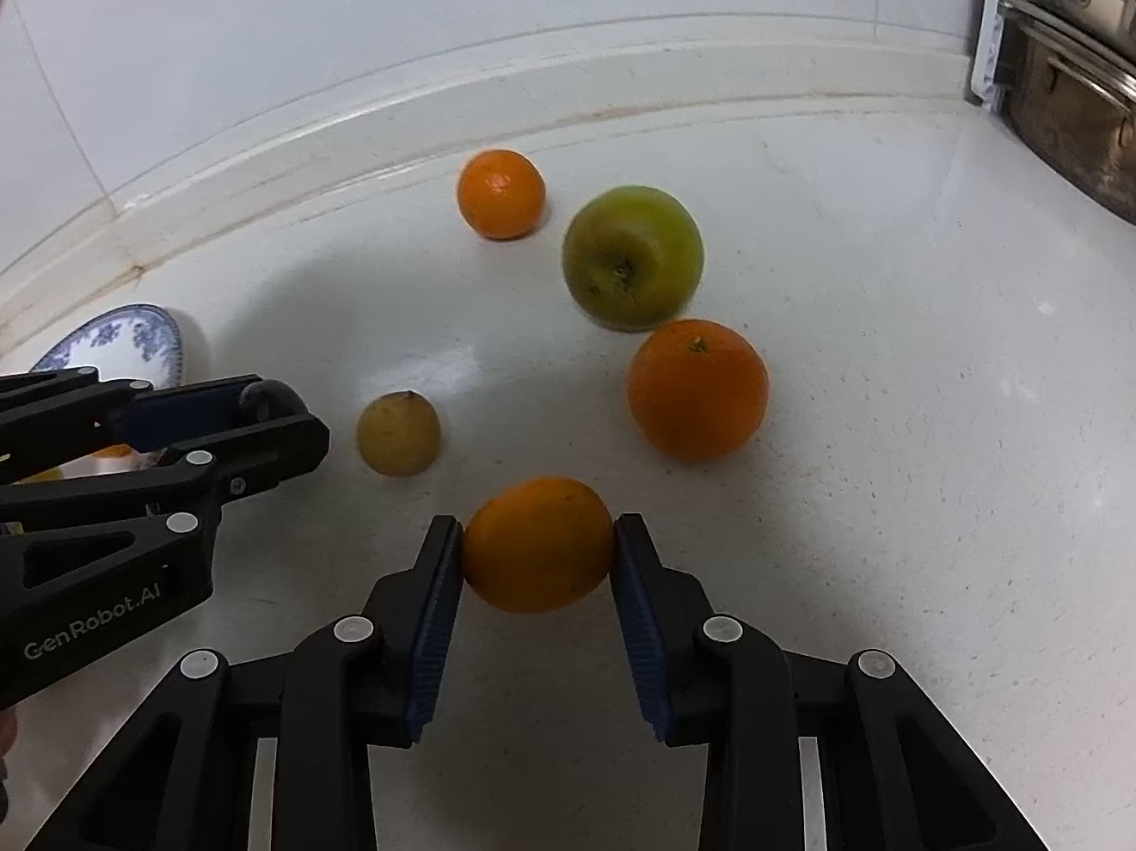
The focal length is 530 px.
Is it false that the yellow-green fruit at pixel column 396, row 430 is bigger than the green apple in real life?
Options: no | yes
yes

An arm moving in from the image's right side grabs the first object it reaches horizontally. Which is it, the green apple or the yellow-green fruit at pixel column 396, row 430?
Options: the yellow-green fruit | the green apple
the green apple

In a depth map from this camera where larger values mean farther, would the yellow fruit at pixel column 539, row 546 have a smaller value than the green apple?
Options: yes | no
yes

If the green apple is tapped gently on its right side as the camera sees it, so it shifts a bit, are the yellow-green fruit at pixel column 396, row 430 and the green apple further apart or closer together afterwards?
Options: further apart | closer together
closer together

